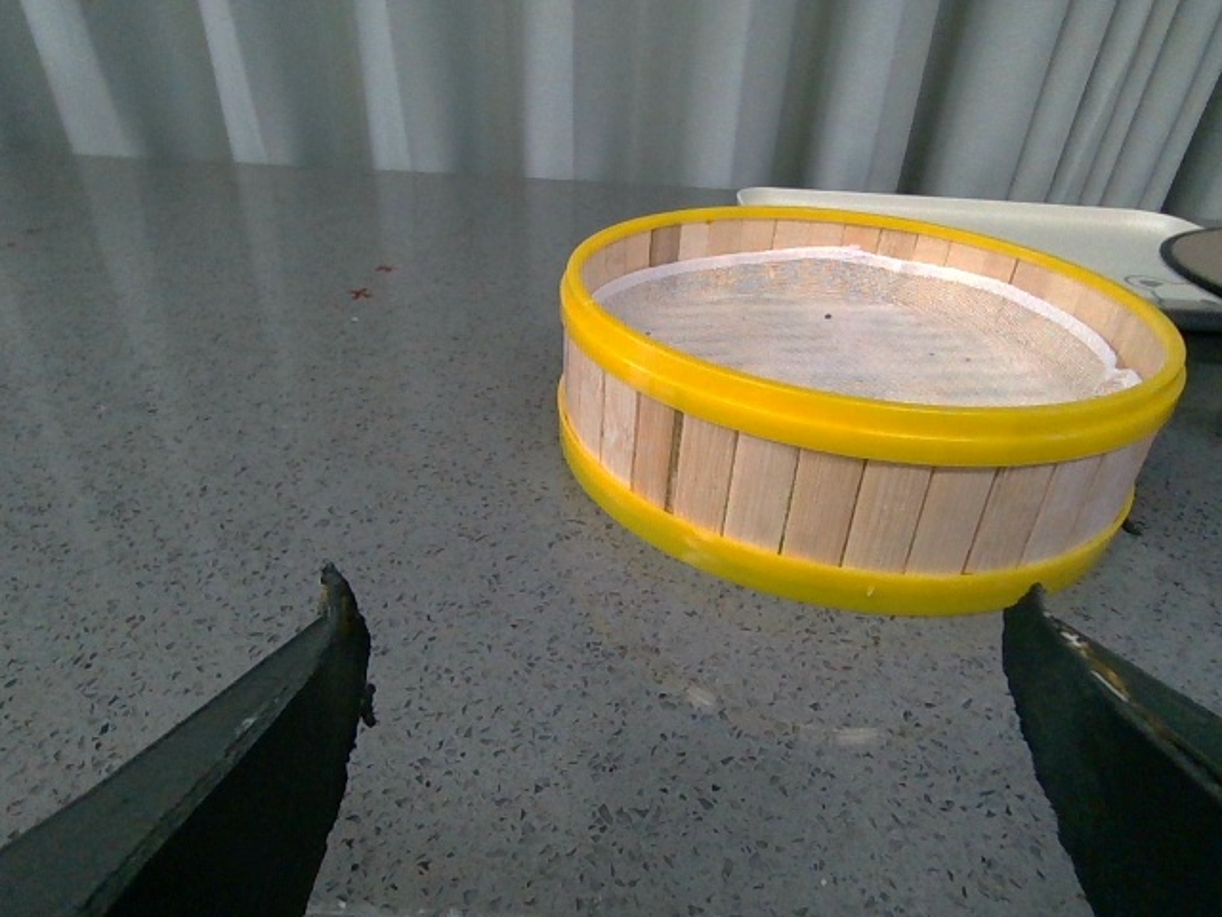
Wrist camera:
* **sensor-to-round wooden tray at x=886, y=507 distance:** 20.6 cm
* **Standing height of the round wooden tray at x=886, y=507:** 6.3 cm
